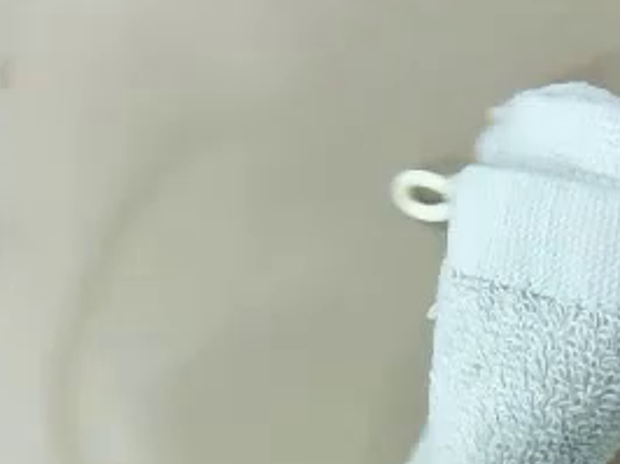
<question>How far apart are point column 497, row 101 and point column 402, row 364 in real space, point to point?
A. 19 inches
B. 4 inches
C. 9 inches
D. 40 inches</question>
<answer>B</answer>
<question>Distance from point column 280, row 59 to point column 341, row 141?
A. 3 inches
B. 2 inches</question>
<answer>B</answer>
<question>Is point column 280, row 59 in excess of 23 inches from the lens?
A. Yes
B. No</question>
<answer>B</answer>
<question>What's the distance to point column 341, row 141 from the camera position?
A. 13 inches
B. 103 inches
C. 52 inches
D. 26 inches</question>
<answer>A</answer>
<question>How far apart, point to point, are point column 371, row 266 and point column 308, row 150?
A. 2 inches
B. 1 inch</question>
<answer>A</answer>
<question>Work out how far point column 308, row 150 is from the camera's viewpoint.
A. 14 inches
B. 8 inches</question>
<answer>A</answer>
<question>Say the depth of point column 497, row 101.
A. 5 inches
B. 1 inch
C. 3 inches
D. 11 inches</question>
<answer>D</answer>
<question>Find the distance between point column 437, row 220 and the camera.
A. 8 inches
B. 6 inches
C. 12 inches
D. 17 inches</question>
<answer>C</answer>
